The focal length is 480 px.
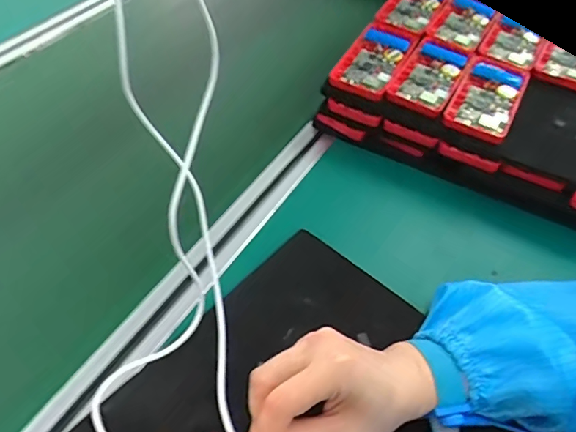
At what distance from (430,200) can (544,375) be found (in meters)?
0.233

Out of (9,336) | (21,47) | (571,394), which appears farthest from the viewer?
(21,47)

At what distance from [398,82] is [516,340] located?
30.2 centimetres

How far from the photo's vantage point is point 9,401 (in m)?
0.513

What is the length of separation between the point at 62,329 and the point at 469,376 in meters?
0.436

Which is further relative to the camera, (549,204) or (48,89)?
(48,89)

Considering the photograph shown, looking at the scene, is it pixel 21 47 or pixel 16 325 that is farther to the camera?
pixel 21 47

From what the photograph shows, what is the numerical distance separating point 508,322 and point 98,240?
42.5cm

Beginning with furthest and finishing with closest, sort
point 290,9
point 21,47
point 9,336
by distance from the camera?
point 290,9 → point 21,47 → point 9,336

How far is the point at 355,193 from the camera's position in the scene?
55.7cm

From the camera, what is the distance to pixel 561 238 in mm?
480

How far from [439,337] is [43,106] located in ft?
1.642

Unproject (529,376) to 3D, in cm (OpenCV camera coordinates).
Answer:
(15.9, 10.6, 31.3)

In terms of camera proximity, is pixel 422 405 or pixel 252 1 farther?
pixel 252 1

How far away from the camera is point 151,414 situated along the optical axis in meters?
0.337

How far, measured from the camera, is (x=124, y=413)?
338 millimetres

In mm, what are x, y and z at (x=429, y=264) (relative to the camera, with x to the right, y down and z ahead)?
(163, 56, 548)

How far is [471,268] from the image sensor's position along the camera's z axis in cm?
52.2

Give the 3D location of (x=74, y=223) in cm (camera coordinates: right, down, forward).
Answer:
(-24.2, 0.9, 53.8)

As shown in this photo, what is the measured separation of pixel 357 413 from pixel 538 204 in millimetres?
320

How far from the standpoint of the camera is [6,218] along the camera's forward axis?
53.4 cm

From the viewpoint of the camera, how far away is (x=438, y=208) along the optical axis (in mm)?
507

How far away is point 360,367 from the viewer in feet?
0.940
